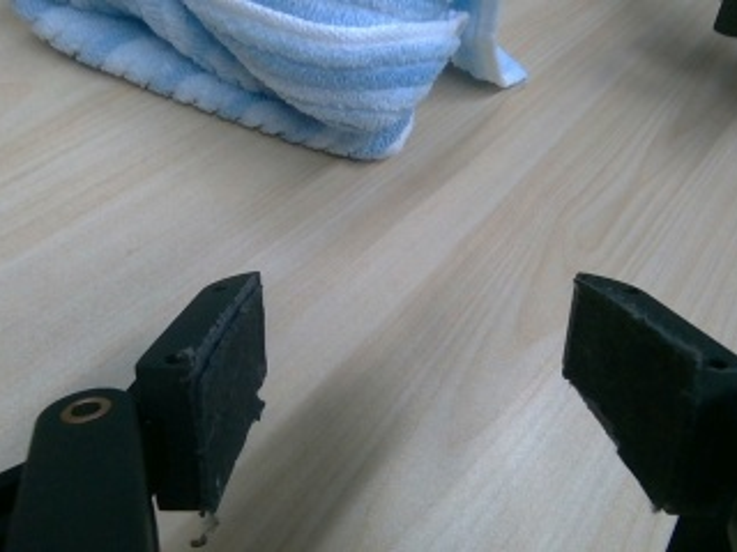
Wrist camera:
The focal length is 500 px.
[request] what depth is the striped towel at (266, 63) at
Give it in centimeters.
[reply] 13.3 centimeters
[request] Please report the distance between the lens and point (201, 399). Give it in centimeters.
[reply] 6.9 centimeters
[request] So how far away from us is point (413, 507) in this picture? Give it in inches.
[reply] 5.1 inches
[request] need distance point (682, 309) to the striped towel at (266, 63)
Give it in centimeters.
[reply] 17.4 centimeters
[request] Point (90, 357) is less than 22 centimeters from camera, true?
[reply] yes
